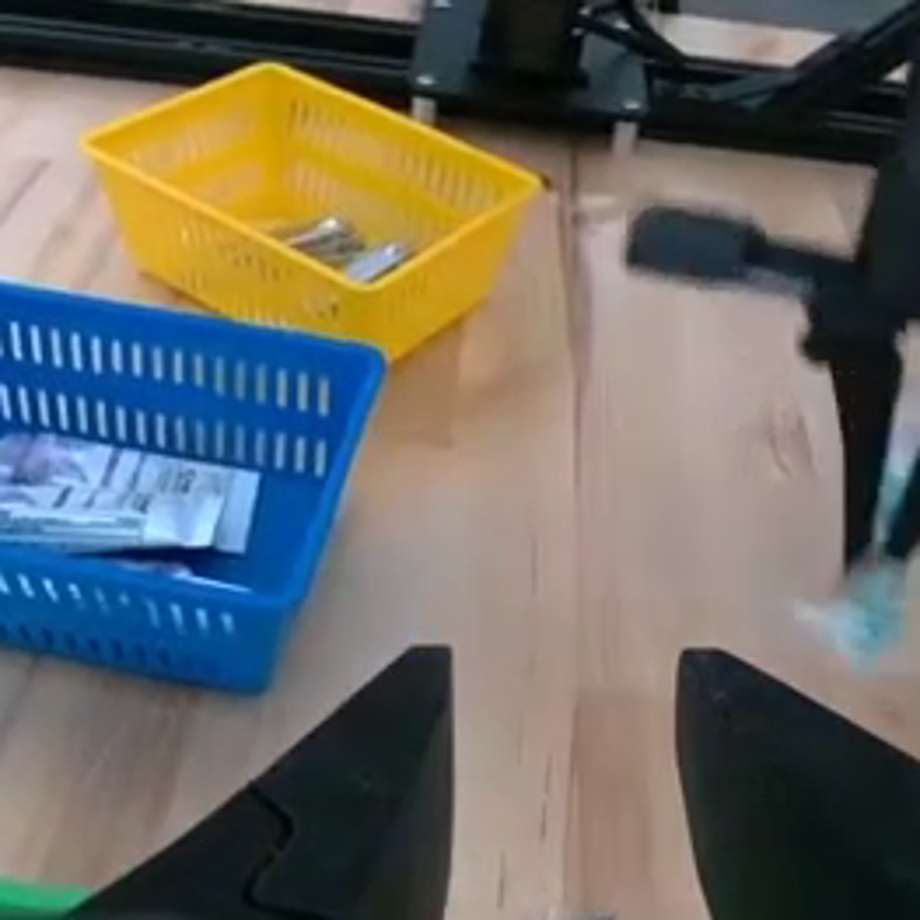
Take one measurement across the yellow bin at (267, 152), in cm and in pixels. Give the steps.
Actual size: about 16.6 cm
Edges: (106, 126), (489, 290)
Size in pixels = sqrt((489 - 106)^2 + (290 - 126)^2) = 417 px
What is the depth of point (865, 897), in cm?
6.6
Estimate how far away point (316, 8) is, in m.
0.649
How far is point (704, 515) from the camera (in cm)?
40.5
